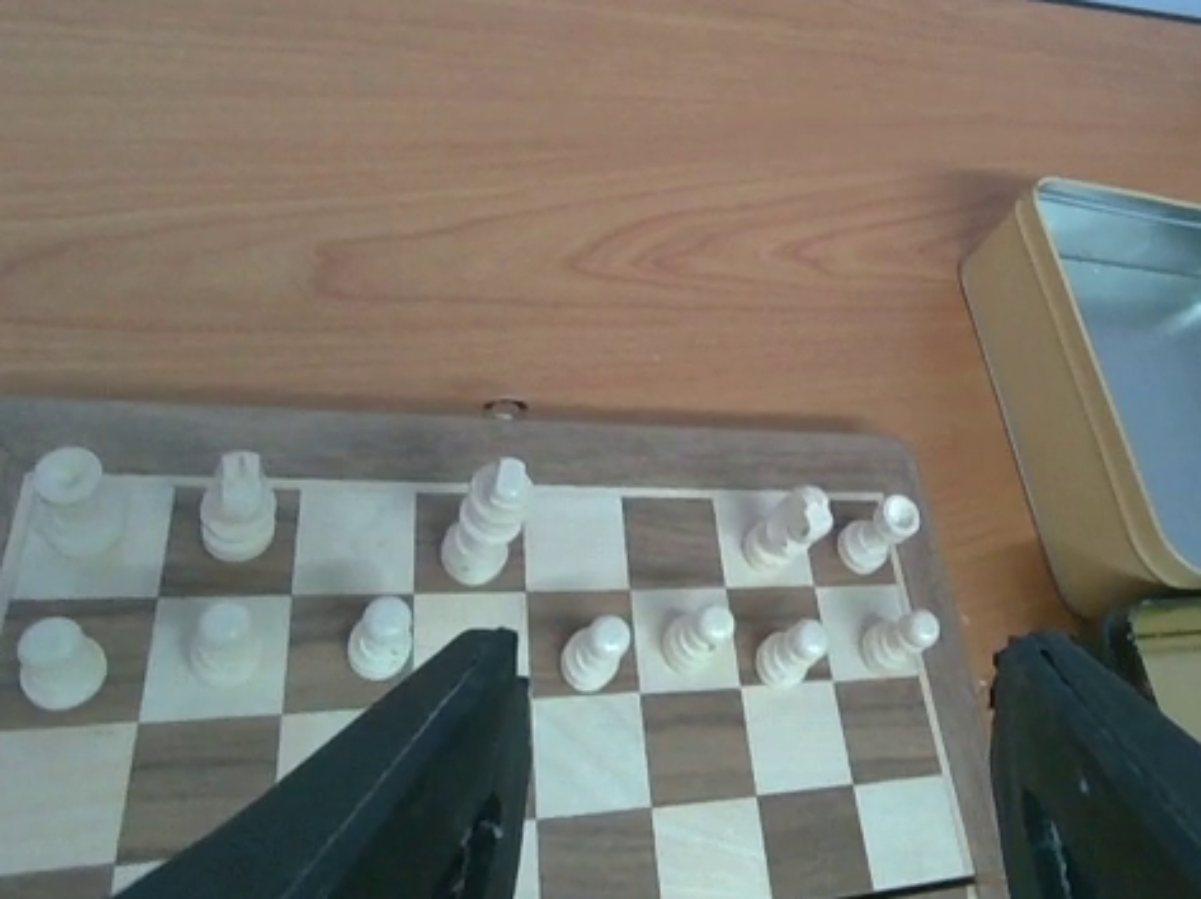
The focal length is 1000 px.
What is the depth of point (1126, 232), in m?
0.480
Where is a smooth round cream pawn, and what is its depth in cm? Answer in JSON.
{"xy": [59, 659], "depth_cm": 20.9}
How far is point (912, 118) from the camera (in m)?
0.517
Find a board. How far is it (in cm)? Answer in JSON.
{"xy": [709, 801], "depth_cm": 26.9}
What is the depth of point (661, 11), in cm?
48.4
